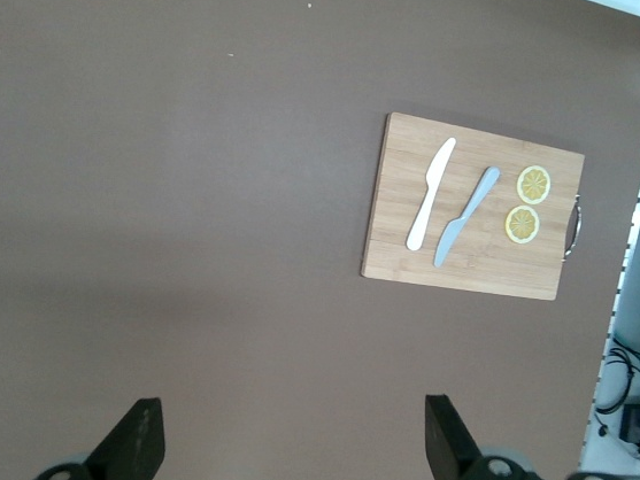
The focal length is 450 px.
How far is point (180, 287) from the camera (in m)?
0.604
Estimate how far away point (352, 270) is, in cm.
65.1
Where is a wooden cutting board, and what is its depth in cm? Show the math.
Position in the image: (485, 262)
Edge pixels: (458, 288), (487, 133)
Apparent size = sqrt((487 - 458)**2 + (288 - 133)**2) = 158 px
Actual size ~ 23.5 cm
Depth = focal length * actual size / apparent size = 450 * 23.5 / 158 = 66.9 cm
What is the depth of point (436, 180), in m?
0.646
